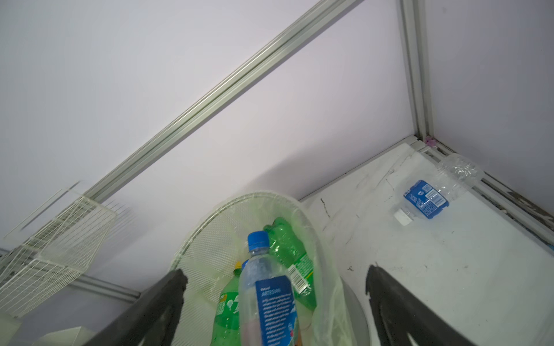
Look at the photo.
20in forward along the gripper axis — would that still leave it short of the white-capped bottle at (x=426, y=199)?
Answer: No.
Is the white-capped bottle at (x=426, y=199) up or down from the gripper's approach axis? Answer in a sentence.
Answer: In the gripper frame, the vertical direction toward the white-capped bottle at (x=426, y=199) is down.
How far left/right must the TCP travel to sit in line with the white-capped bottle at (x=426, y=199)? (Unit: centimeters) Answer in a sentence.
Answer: The lateral shift required before the jaws line up with the white-capped bottle at (x=426, y=199) is 31.0cm right.
